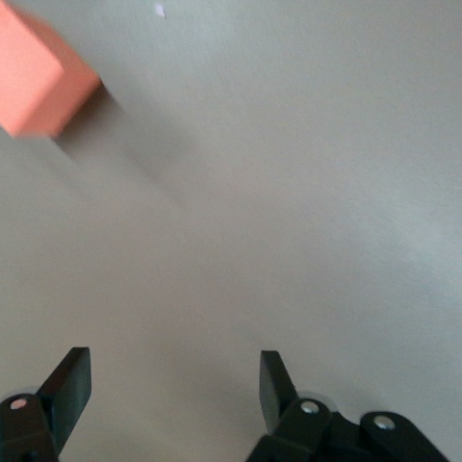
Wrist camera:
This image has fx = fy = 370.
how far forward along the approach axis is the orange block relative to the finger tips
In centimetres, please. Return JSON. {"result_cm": 9.6}
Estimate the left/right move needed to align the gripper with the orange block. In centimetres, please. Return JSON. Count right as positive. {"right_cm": -11.3}
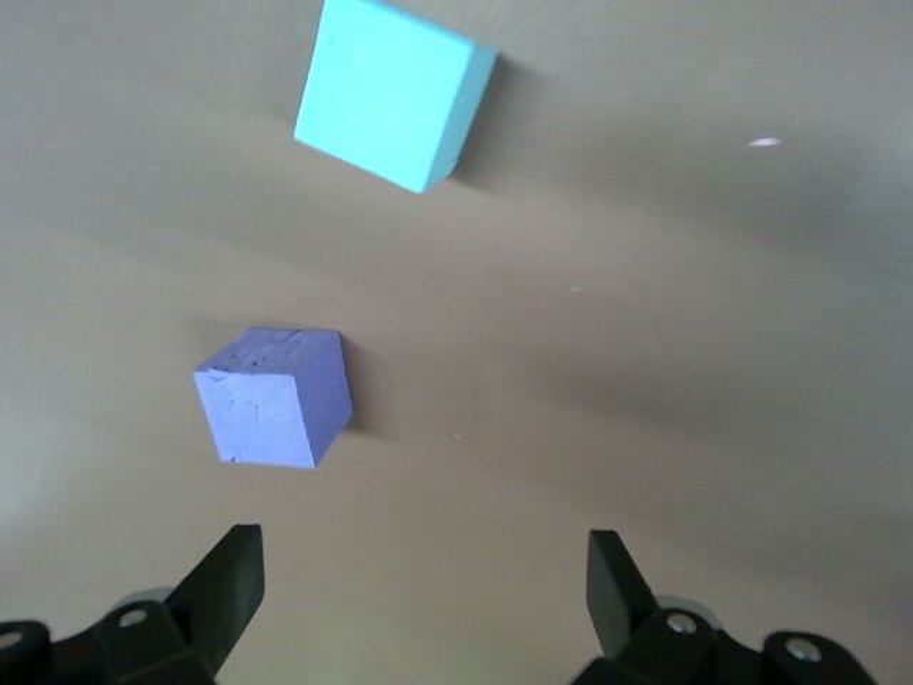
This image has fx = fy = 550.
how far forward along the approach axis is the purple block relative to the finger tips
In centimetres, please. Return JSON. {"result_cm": 13.2}
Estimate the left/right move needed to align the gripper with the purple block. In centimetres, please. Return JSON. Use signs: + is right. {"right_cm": -8.9}
